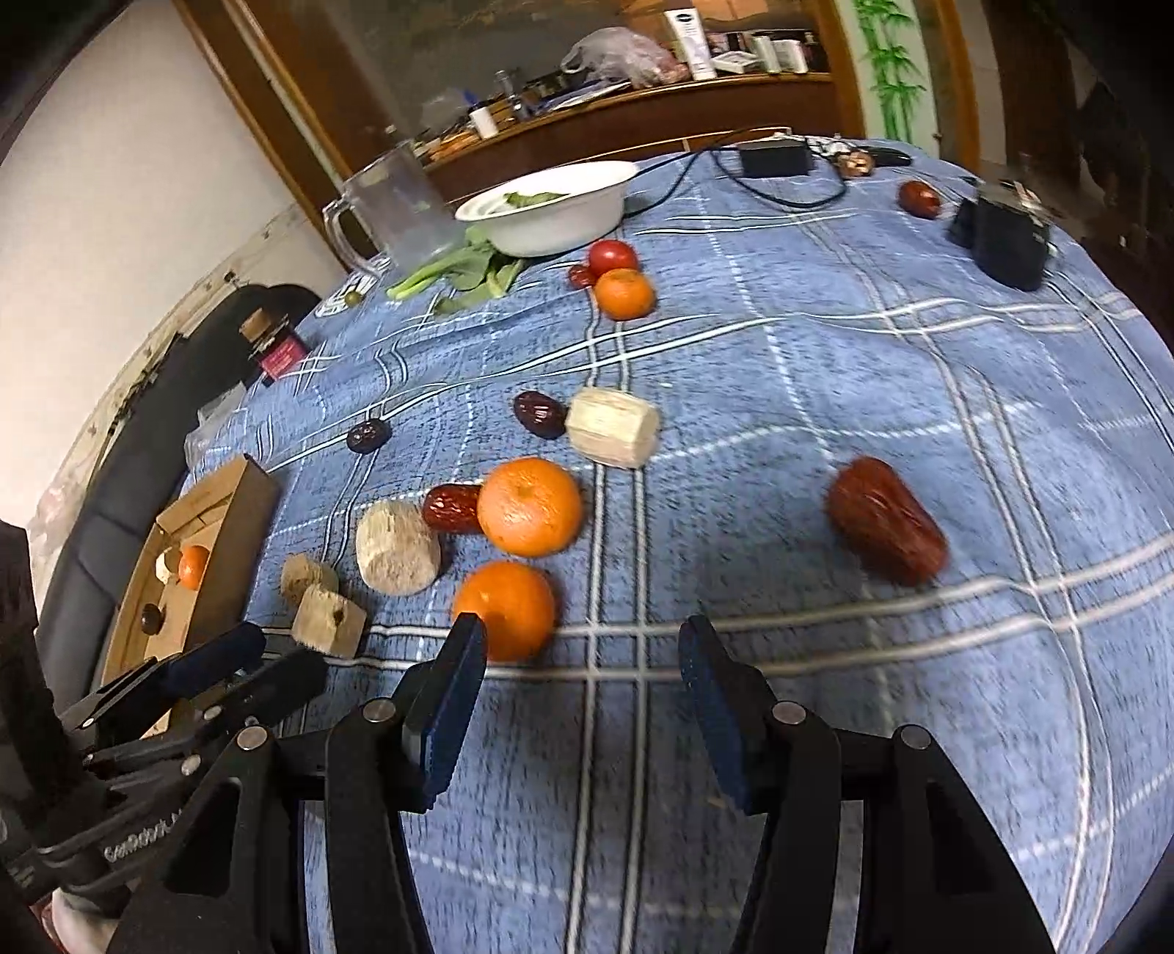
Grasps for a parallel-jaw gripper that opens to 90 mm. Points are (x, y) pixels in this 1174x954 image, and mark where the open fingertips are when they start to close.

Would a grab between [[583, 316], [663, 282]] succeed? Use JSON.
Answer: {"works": true}

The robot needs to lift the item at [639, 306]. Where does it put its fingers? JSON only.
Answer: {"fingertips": [[591, 302], [665, 302]]}

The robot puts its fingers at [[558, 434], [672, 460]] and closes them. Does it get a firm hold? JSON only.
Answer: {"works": true}

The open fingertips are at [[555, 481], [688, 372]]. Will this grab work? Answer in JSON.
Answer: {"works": false, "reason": "blocked"}

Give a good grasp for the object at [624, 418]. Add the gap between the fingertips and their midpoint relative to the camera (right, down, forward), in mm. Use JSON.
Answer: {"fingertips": [[545, 433], [704, 434]], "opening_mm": 69, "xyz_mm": [16, -29, 177]}

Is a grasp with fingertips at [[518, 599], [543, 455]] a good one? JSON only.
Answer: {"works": true}

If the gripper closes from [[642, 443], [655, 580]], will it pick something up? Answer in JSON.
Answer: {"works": false, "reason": "misses"}

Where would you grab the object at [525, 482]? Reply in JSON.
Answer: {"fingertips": [[478, 569], [601, 472]]}

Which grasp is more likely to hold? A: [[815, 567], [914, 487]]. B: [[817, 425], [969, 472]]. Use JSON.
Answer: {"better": "A", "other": "misses"}

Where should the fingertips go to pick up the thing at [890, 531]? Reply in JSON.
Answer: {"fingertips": [[831, 583], [925, 498]]}

